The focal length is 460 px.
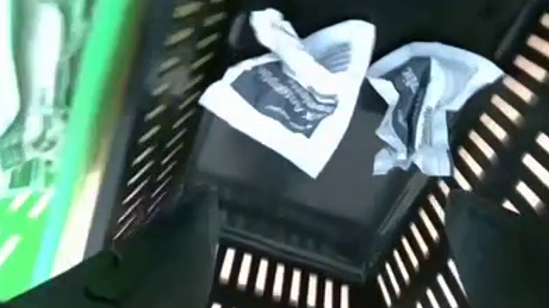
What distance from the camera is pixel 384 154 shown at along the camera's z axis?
156 mm

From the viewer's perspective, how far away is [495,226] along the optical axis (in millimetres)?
84

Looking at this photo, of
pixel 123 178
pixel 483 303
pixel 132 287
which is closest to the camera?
pixel 132 287

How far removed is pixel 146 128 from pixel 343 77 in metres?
0.058

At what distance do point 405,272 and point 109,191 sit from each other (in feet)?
0.353

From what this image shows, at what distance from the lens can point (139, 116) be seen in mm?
108

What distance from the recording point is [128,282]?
6.6 centimetres

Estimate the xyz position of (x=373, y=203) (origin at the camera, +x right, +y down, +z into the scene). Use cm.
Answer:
(3.7, 1.9, 17.1)

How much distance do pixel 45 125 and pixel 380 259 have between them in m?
0.129

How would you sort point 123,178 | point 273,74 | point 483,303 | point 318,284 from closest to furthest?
1. point 483,303
2. point 123,178
3. point 273,74
4. point 318,284

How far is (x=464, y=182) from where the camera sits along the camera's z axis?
0.479ft

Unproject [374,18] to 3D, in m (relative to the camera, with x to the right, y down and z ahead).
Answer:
(0.031, -0.041, 0.135)

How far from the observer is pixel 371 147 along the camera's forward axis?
0.519 ft

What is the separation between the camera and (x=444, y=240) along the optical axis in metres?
0.150

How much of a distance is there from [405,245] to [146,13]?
0.408 ft

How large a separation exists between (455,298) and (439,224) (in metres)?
0.025

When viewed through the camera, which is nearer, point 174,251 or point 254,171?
point 174,251

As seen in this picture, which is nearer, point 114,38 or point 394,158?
point 114,38

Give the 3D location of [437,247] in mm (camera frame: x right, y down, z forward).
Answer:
(55, 31, 152)

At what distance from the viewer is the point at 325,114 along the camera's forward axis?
143 millimetres

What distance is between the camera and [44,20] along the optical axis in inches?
4.71

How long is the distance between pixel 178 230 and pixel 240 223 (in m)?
0.098
